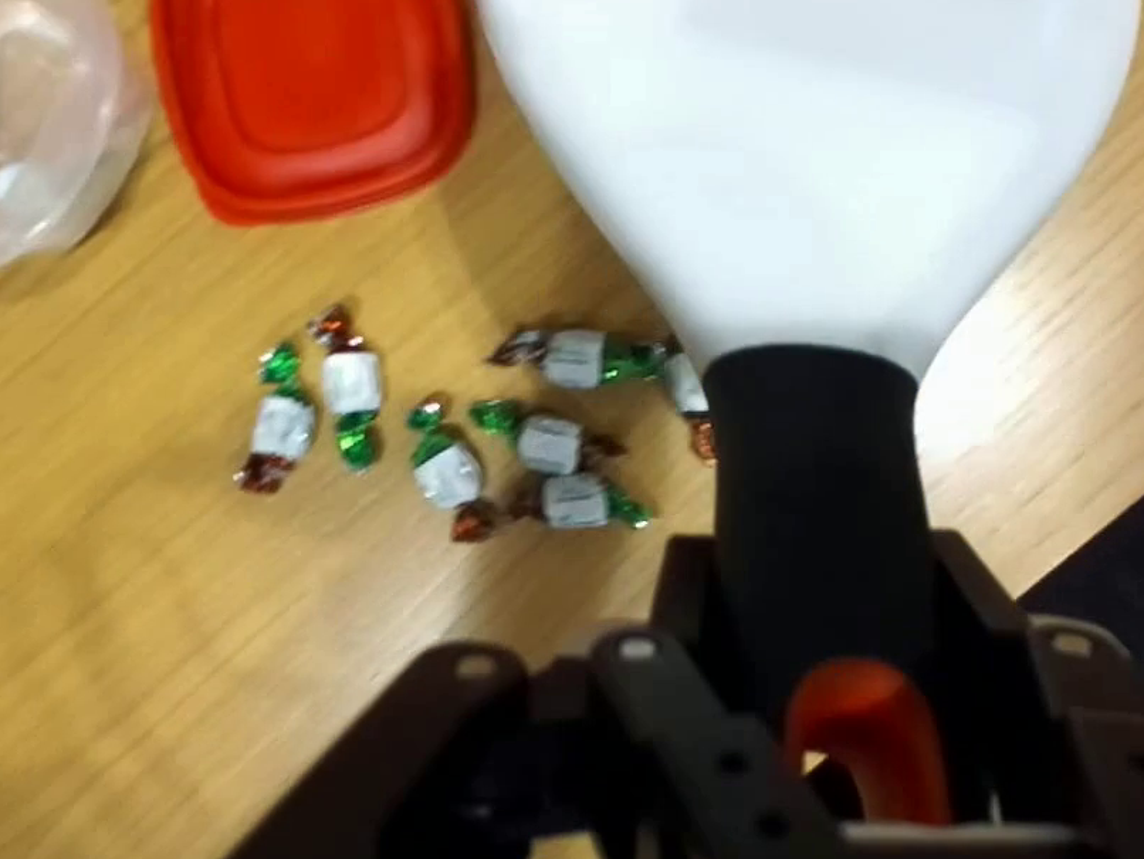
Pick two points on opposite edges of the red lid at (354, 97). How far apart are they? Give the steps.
Real size ≈ 11.7 cm
Endpoints: (161, 97), (476, 97)
Size in pixels = 476 - 161 = 315 px
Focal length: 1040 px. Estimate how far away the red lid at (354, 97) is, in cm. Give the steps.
Depth = focal length × real size / size in pixels = 1040 × 11.7 / 315 = 38.6 cm
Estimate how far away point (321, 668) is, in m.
0.40
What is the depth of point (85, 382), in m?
0.40
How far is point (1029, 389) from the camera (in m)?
0.39
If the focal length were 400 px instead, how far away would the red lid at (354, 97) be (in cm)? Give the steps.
Depth = focal length × real size / size in pixels = 400 × 11.7 / 315 = 14.9 cm
